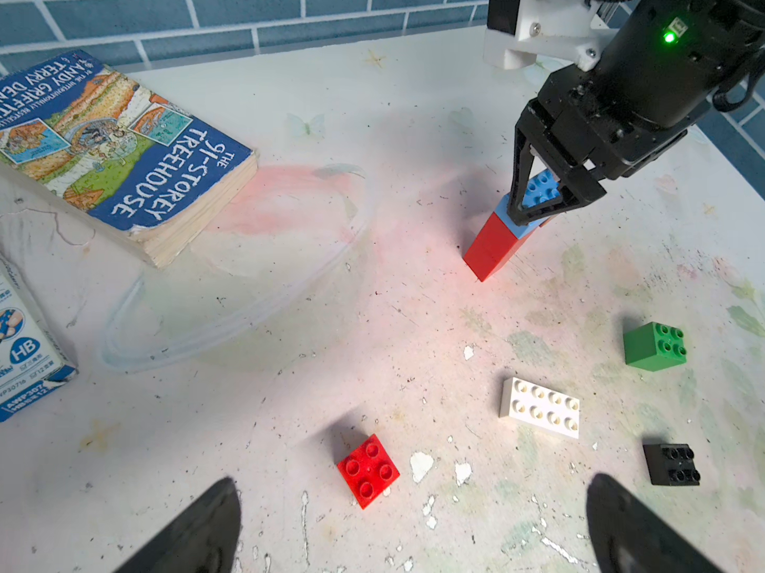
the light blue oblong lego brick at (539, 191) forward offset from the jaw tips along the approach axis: 7 inches
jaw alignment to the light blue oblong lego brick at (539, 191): 4 inches right and 1 inch up
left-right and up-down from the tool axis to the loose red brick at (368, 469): 1 inch left / 5 inches down
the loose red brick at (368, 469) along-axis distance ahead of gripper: 4 inches
